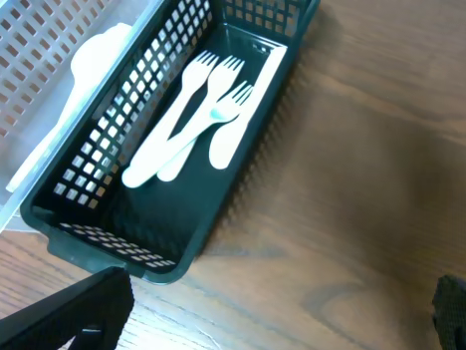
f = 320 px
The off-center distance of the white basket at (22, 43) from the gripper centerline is 24.4 centimeters to the left.
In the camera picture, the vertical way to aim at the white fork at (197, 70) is up.
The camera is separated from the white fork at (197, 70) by 34.8 centimeters.
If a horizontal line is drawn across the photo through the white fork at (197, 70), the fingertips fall below it.
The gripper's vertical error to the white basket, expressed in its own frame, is 6.1 centimeters up.
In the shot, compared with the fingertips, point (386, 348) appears lower.
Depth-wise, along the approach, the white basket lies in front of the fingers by 25.3 centimeters.
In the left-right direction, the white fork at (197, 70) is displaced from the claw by 9.1 centimeters to the left.
